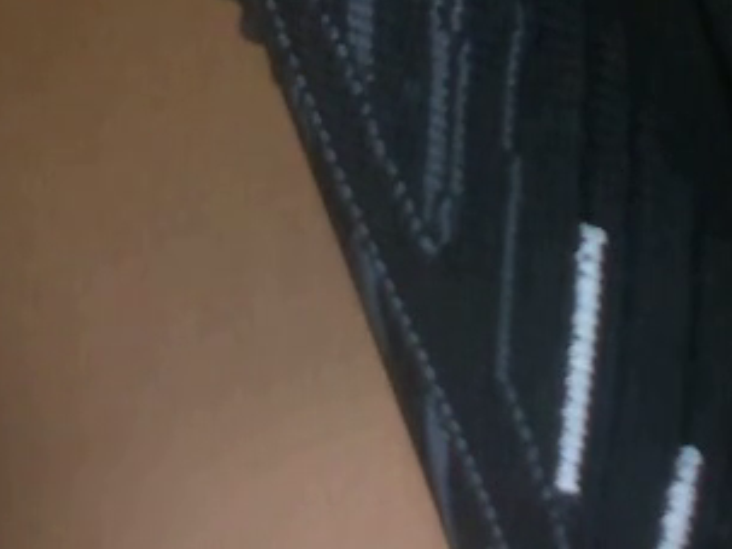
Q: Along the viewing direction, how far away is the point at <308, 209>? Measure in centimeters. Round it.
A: That's 27 cm.
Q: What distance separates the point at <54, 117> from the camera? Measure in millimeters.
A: 259 mm, roughly.
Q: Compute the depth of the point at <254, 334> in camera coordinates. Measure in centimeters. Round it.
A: Depth: 27 cm.
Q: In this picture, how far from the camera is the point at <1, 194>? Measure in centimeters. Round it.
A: About 26 cm from the camera.
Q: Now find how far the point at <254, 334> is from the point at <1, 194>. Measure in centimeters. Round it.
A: Best guess: 5 cm.
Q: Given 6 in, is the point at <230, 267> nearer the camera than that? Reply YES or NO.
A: NO
